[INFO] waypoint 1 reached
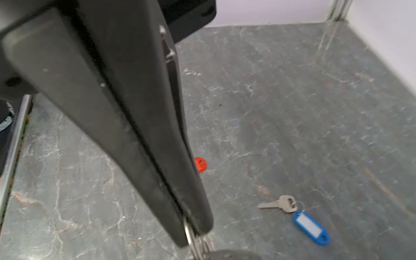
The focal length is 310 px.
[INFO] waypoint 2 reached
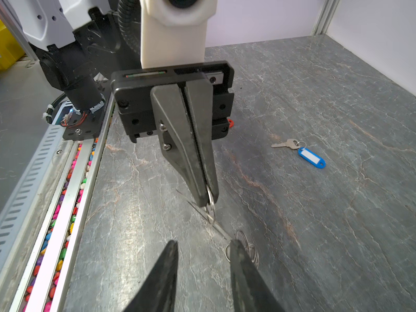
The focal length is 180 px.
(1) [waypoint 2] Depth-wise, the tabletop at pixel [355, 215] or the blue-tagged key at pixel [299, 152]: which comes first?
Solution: the tabletop
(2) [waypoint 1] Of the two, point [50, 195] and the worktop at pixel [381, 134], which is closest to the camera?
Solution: point [50, 195]
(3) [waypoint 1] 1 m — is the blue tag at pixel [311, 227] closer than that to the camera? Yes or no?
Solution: yes
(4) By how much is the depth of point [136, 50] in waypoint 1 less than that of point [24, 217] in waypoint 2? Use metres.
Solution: 0.180 m
